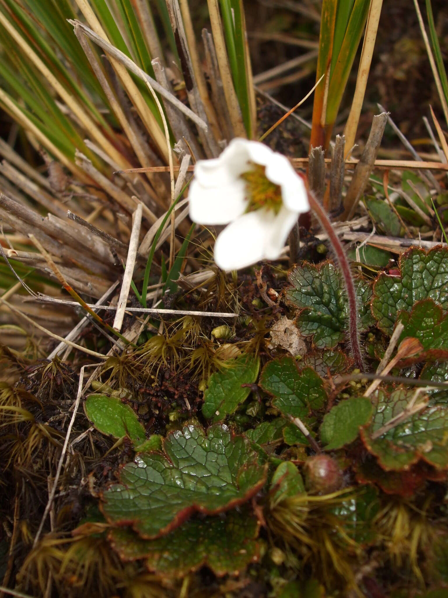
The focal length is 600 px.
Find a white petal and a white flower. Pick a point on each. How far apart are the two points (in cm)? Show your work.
White petal: pixel (253, 238), depth ≈ 10.4 cm
White flower: pixel (246, 206), depth ≈ 10.8 cm
Difference across the image ≈ 0.6 cm
Depth difference = 10.8 - 10.4 = 0.4 cm
Total distance = √(difference across the image² + depth difference²) = √(0.6² + 0.4²) = 0.7 cm
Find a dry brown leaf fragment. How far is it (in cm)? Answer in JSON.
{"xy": [287, 337], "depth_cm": 13.1}
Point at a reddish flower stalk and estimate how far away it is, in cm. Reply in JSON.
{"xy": [346, 277], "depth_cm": 11.4}
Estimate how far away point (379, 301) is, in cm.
12.8
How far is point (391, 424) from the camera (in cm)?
10.9
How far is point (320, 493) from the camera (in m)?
0.107
